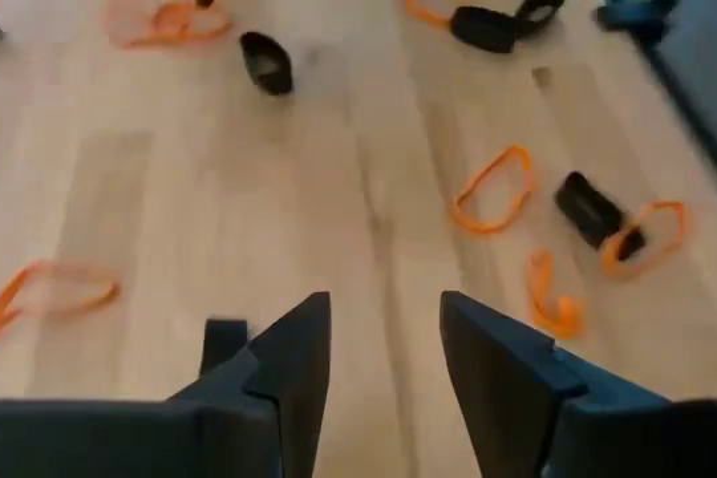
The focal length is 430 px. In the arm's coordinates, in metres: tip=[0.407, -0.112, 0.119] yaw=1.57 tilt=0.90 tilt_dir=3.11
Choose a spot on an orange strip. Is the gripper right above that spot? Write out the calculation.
Orange strip: at (482, 227)
Going straight down, the gripper lands at: (360, 410)
Error right in the picture ≈ 0.076 m
Error up in the picture ≈ 0.104 m
Picture right, in the arm's axes = (cos(yaw), sin(yaw)) = (cos(1.57), sin(1.57)) = (0.001, 1.000)
Picture up, in the arm's axes = (-sin(yaw), cos(yaw)) = (-1.000, 0.001)
Move = error right × picture right + error up × picture up = 0.076 × (0.001, 1.000) + 0.104 × (-1.000, 0.001) = (-0.104, 0.076) m
New position = tip + move = (0.407, -0.112) + (-0.104, 0.076) = (0.303, -0.036) m
Length of the move = √((-0.104)² + 0.076²) = 0.129 m
Lined up (within 0.02 m)? 0.129 ≥ 0.02, so no
